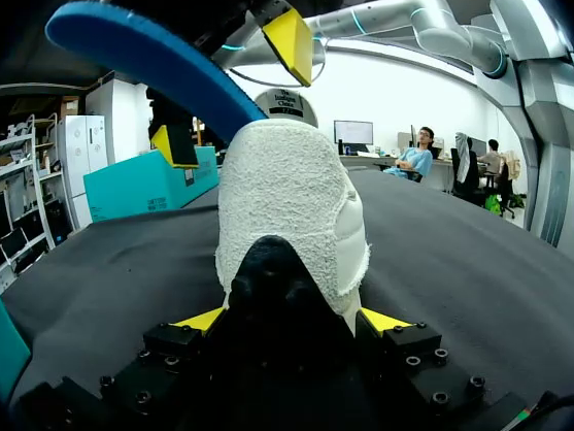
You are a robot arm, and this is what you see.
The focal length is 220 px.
**Question:** Compare the depth of the spot at pixel column 257, row 180 and the spot at pixel column 444, row 220. Which is farther?
**Answer:** spot at pixel column 444, row 220

**Question:** Tell me whether the spot at pixel column 143, row 120 is closer to the camera than the spot at pixel column 126, row 260.
**Answer:** No.

**Question:** depth of the spot at pixel column 212, row 179
Use centimetres. Roughly is fine.
**Answer:** 69

**Question:** Give the depth of the spot at pixel column 351, row 62 relative to the camera. Use centimetres. Roughly is fine.
**Answer:** 272

**Question:** From the camera, how far is the spot at pixel column 264, row 141 (centimetres)? Roughly is fine.
**Answer:** 8

